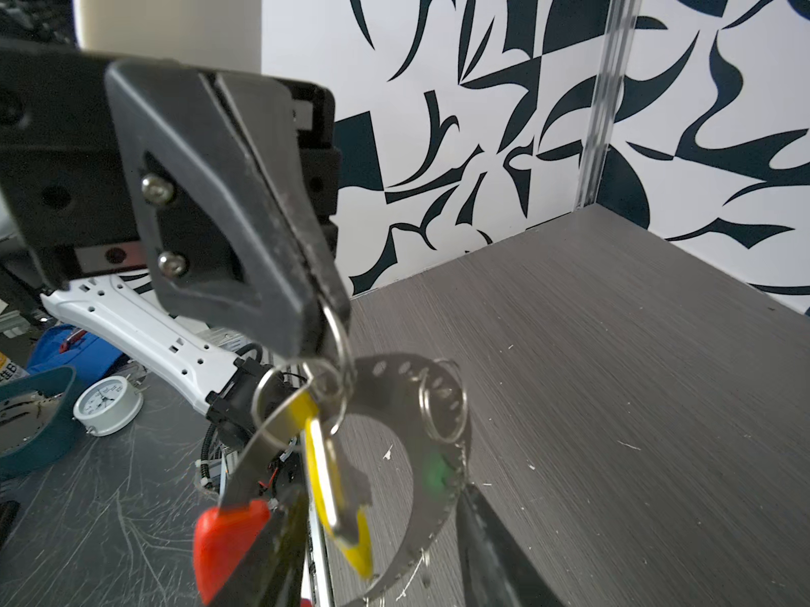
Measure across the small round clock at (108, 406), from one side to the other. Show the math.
Real size ≈ 9.2 cm
Edges: (90, 386), (125, 425)
Apparent size = sqrt((125 - 90)^2 + (425 - 386)^2) = 52 px
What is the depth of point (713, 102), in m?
0.530
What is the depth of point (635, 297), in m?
0.558
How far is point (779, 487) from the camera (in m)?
0.350
